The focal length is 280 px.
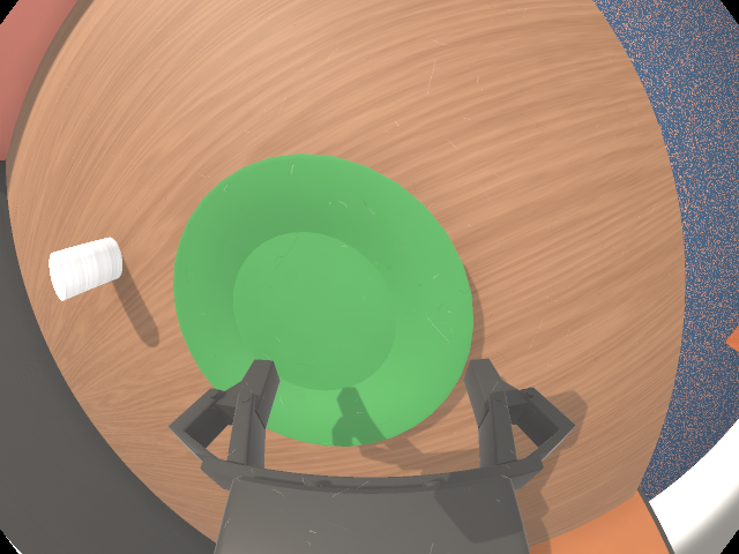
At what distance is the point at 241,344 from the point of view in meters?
0.169

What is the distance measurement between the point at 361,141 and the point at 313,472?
26.6 centimetres

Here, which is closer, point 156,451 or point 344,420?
point 344,420

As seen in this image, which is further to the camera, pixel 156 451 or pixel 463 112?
pixel 156 451

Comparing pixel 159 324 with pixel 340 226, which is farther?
pixel 159 324

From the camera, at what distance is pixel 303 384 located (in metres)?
0.173

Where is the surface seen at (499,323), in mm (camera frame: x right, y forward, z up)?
(76, 149, -27)

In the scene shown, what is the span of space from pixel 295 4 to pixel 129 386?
1.301 ft

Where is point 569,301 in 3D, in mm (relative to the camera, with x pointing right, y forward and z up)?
(123, 139, -15)

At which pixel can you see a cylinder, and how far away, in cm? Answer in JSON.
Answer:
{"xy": [84, 267], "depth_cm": 13.4}

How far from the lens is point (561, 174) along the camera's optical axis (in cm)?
12.1

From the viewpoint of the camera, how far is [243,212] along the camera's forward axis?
5.38 inches

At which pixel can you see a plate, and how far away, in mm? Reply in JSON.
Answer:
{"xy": [325, 297], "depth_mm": 153}

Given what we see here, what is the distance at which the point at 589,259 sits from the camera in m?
0.131

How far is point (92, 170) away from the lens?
0.155m

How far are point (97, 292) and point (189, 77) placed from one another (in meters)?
0.231

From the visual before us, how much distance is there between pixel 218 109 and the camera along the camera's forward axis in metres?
0.133

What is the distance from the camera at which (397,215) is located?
124mm

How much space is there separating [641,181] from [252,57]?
0.847 feet
